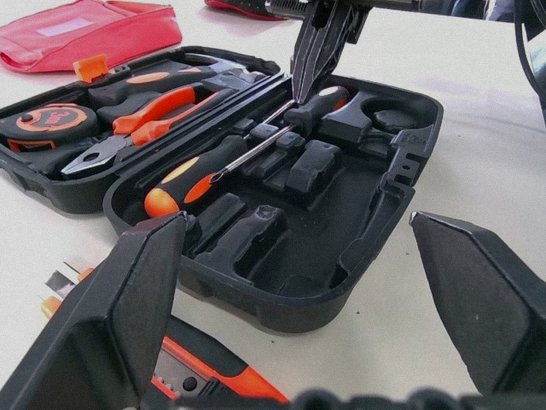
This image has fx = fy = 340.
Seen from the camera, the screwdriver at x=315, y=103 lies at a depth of 26.3 cm.
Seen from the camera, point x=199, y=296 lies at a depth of 17.3 cm.
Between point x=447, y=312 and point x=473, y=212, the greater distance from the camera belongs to point x=473, y=212.
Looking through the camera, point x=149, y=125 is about 23.5 cm away.
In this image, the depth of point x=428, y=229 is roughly 9.4 cm.
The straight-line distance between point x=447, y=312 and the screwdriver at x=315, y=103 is 21.0 cm.
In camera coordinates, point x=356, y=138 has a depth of 24.4 cm.
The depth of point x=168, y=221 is 9.1 cm.
